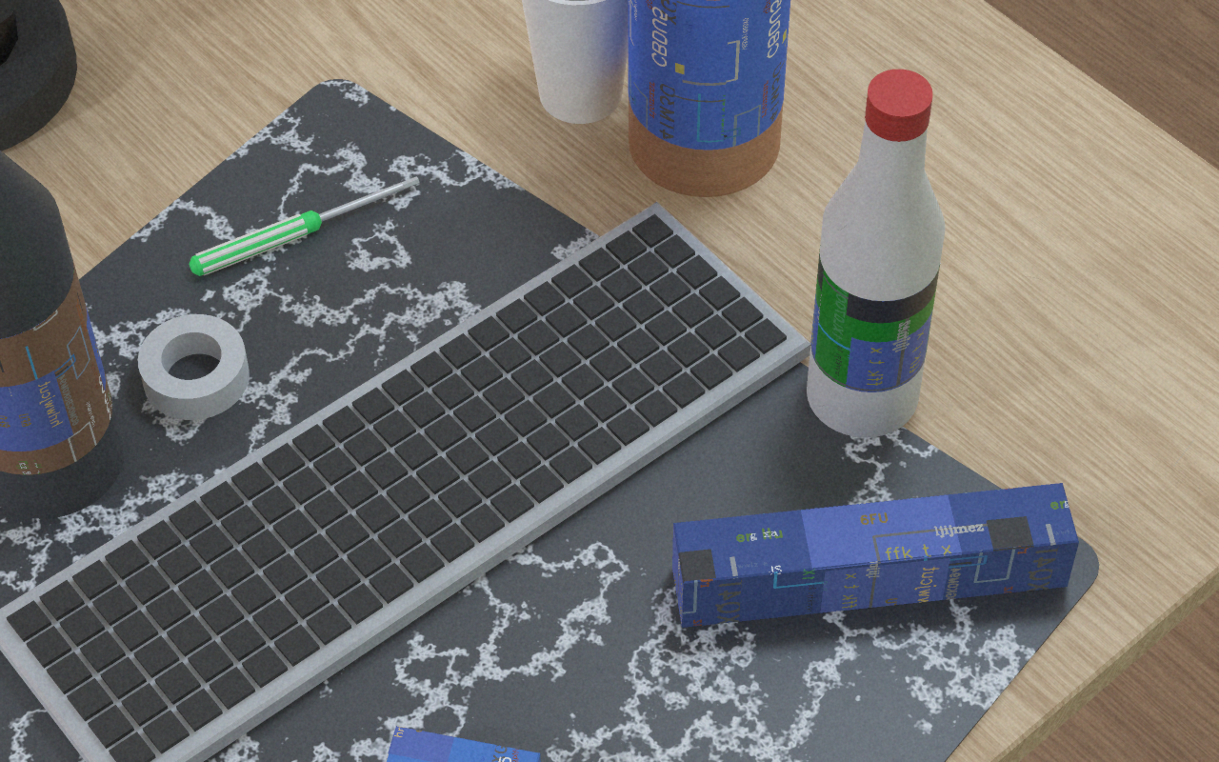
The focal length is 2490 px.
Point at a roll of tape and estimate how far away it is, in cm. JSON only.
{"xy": [199, 391], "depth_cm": 131.2}
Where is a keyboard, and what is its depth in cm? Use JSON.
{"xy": [392, 497], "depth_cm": 127.3}
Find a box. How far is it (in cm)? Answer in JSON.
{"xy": [872, 554], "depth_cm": 122.0}
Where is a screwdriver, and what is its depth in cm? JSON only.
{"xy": [279, 233], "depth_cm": 138.7}
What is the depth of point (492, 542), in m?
1.260
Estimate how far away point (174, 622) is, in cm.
123.1
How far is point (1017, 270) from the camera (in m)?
1.385
